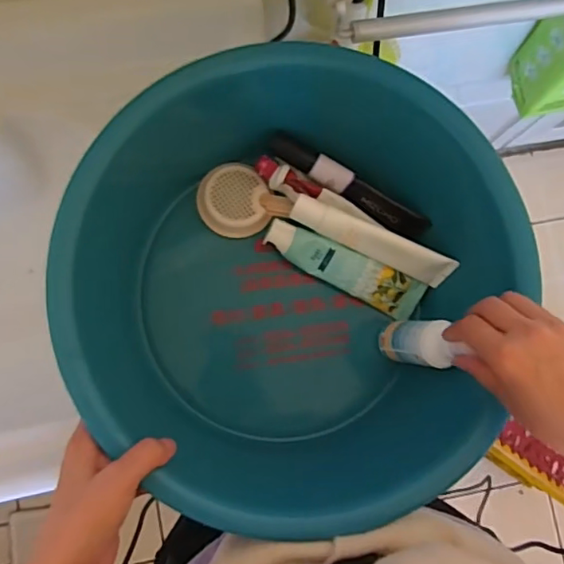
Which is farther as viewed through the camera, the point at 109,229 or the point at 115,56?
the point at 115,56

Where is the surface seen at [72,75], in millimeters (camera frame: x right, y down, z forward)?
(-227, -225, 612)

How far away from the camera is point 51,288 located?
0.399m

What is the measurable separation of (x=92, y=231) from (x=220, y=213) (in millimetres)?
146

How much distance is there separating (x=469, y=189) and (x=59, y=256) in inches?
13.24

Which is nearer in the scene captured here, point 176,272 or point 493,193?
point 493,193

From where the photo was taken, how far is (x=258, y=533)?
1.326ft

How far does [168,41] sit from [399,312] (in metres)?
0.372

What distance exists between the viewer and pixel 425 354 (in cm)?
47.7

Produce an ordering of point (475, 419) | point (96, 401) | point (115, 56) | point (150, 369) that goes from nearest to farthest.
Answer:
1. point (96, 401)
2. point (475, 419)
3. point (150, 369)
4. point (115, 56)

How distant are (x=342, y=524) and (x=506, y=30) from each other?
82.1 cm

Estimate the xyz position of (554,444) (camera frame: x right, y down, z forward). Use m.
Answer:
(0.176, 0.105, 0.364)

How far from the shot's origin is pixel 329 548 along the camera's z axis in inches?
15.69

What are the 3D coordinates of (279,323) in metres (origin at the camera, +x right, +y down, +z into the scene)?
(-0.003, 0.040, 0.545)

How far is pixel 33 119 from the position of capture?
640 mm

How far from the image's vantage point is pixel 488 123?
1.379m

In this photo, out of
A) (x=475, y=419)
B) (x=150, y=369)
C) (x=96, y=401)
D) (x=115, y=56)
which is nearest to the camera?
(x=96, y=401)

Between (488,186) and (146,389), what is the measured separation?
343mm

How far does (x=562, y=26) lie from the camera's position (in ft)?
2.467

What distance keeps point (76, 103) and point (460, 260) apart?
0.454m

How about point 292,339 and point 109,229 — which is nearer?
point 109,229

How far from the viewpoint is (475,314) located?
41.1cm

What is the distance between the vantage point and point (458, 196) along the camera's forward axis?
1.638ft
